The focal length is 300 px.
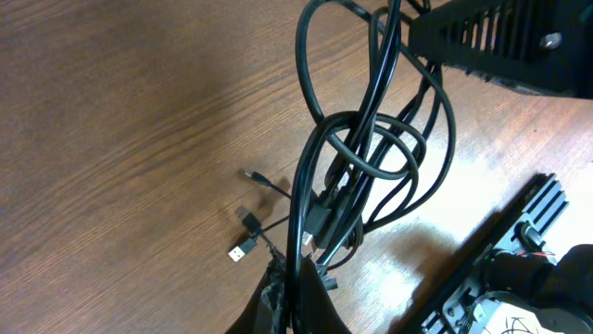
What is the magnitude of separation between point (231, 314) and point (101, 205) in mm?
165

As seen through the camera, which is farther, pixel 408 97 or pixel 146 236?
pixel 408 97

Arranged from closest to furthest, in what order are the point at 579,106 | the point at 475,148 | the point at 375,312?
the point at 375,312, the point at 475,148, the point at 579,106

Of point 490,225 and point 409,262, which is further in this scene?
point 490,225

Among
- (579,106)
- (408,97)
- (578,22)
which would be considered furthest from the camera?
(579,106)

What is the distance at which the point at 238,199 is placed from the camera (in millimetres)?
318

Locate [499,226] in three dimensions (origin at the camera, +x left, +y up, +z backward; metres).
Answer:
(-0.295, -0.086, -0.434)

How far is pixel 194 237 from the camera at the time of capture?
0.987ft

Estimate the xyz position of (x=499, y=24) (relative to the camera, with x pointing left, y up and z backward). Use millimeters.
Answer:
(-102, 72, -150)

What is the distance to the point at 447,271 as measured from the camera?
0.410 m

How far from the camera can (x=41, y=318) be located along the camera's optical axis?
256mm

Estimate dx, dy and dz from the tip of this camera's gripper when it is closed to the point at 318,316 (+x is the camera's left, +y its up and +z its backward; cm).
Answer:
(-0.5, 0.4, 3.5)

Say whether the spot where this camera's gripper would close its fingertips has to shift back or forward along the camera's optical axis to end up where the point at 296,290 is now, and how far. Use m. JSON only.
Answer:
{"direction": "back", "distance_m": 0.022}

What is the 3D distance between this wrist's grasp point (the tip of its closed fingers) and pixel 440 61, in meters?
0.137

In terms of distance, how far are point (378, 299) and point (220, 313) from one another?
7.49 inches

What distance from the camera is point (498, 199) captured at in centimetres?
45.0

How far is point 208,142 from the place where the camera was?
31.0 centimetres

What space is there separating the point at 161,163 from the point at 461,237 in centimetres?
40.0

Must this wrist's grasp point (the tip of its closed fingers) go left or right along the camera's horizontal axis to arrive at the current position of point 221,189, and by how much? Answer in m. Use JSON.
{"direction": "left", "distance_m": 0.077}

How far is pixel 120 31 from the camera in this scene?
0.944 feet

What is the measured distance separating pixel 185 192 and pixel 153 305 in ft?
0.364

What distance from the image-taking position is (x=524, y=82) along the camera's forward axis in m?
0.145

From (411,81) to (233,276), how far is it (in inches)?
13.02

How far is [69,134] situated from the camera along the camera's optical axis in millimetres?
269

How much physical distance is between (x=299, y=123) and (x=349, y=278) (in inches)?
7.57

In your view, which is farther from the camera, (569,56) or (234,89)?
(234,89)

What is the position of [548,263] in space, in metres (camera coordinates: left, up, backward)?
(-0.282, -0.108, -0.334)
